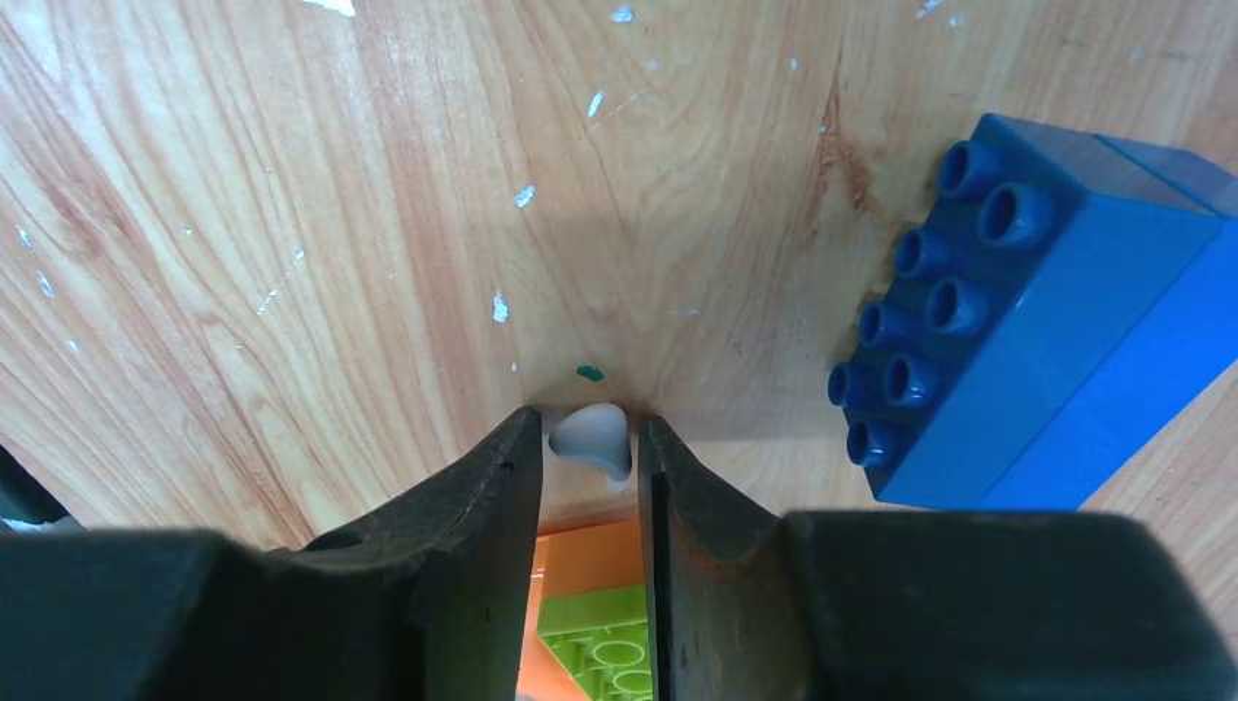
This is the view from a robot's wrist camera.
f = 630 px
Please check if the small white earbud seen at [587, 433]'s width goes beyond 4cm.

no

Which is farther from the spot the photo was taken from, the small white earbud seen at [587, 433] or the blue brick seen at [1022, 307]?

small white earbud

